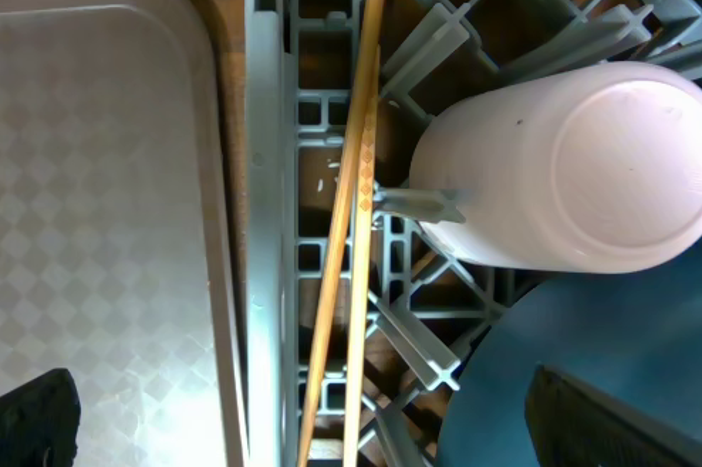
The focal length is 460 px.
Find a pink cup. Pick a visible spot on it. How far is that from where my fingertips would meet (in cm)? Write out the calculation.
Where the fingertips would meet: at (290, 407), depth ≈ 9.5 cm
Pink cup: at (580, 163), depth ≈ 11.9 cm
Ahead = object depth − fingertip depth = 11.9 − 9.5 = 2.4 cm
Right of the fingertips ≈ 7.6 cm
Down from the fingertips ≈ -5.4 cm
Distance = √(ahead² + right² + down²) = √(2.4² + 7.6² + (-5.4)²) = 9.6 cm
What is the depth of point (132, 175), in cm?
22.4
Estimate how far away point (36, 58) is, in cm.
21.9
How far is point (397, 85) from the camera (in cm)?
18.8
